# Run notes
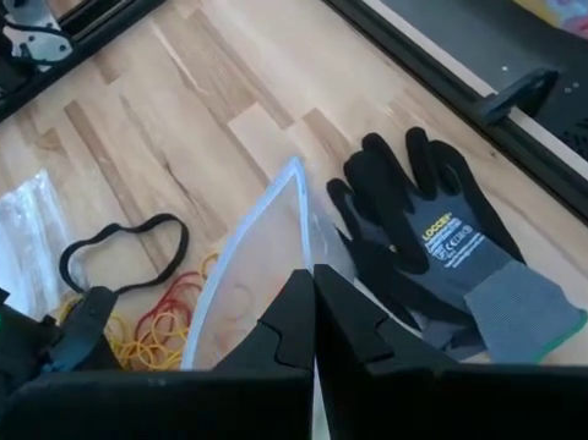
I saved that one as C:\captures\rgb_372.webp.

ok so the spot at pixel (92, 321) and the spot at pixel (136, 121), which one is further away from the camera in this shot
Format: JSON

{"value": "spot at pixel (136, 121)"}

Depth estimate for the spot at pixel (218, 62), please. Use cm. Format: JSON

{"value_cm": 48}

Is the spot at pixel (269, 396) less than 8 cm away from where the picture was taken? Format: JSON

{"value": true}

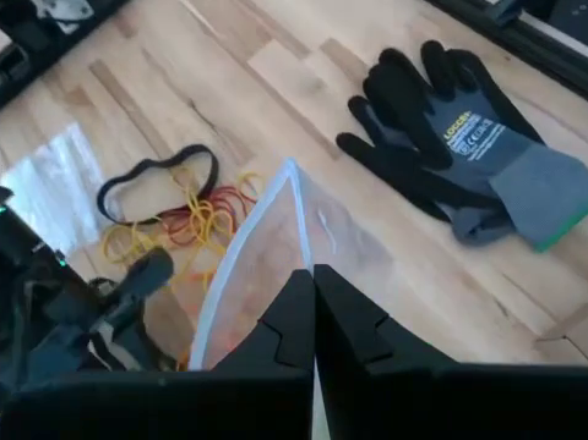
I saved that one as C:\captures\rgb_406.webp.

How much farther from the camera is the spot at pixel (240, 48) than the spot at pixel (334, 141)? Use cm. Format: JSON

{"value_cm": 7}

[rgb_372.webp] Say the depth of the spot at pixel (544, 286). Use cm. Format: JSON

{"value_cm": 31}

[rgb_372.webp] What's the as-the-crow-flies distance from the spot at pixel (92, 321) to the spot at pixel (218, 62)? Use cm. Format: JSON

{"value_cm": 33}

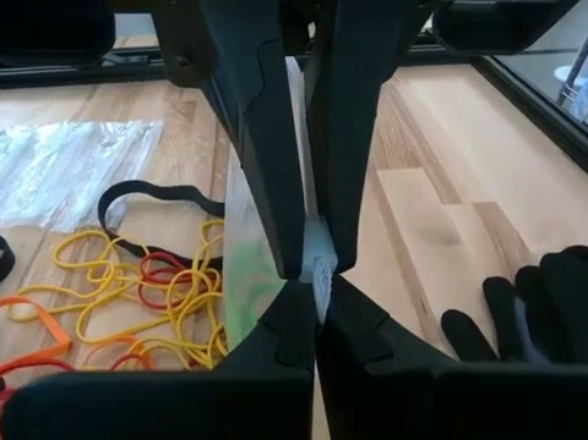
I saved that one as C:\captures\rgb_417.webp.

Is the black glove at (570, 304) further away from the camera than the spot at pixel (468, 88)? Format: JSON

{"value": false}

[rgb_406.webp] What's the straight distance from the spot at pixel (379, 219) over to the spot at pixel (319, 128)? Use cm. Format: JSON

{"value_cm": 12}

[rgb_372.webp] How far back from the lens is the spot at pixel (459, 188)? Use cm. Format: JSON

{"value_cm": 35}

